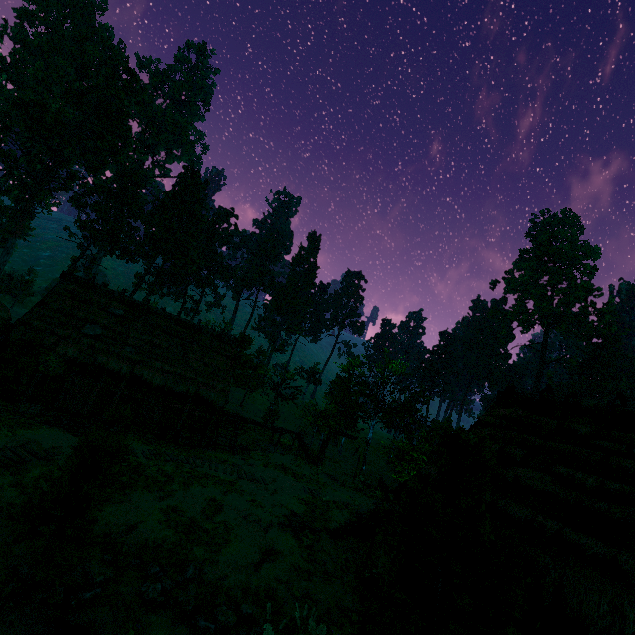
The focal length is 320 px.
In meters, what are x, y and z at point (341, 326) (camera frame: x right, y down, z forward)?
(5.03, 1.95, 65.75)

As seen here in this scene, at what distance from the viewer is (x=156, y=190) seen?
63.8 m

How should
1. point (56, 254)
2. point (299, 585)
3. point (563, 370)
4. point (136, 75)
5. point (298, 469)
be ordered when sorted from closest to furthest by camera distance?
point (299, 585), point (298, 469), point (136, 75), point (563, 370), point (56, 254)

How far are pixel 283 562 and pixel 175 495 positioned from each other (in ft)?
17.0

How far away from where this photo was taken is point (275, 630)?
26.7 ft

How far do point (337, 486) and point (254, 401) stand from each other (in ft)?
95.6

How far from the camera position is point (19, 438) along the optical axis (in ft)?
43.3

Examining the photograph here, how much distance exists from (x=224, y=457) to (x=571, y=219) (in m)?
72.9

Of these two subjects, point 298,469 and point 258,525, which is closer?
point 258,525

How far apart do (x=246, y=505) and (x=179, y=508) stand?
311cm

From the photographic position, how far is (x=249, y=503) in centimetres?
1438

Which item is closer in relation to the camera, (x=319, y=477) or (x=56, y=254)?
(x=319, y=477)

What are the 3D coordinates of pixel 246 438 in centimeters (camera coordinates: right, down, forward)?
(-626, 1063, 2800)

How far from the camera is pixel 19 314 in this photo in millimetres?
40156

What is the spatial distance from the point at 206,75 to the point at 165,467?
8006 centimetres

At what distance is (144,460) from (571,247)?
71.7m

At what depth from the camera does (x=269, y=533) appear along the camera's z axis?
40.3 ft

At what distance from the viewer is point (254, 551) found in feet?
36.2

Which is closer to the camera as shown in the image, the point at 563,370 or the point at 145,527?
the point at 145,527

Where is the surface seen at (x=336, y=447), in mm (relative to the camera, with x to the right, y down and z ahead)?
(2891, 19494, 47438)

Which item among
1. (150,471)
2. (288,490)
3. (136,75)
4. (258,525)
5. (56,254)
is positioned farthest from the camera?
(56,254)

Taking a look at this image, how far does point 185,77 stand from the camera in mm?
61438

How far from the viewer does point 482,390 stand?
236 feet
